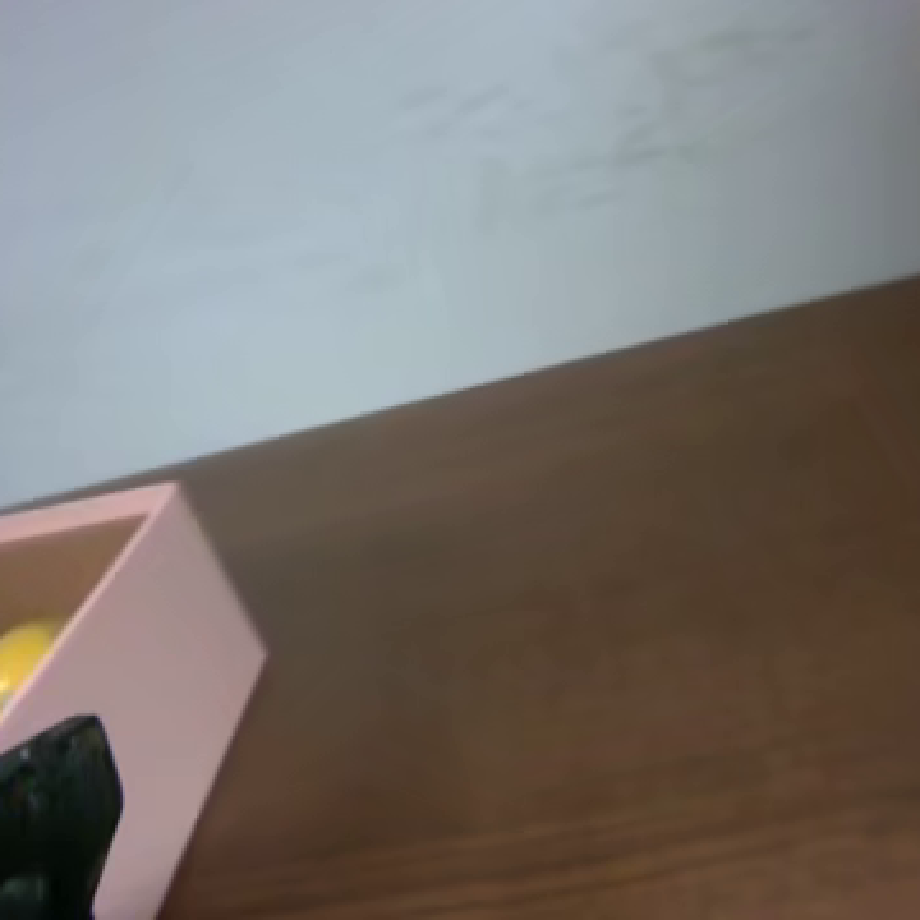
Lateral offset direction of the yellow ball at (3, 663) relative to the TCP: left or right?
Left.
How far forward must the end effector still travel before its fingertips draw even with the yellow ball at (3, 663)?
Something like 8.3 inches.
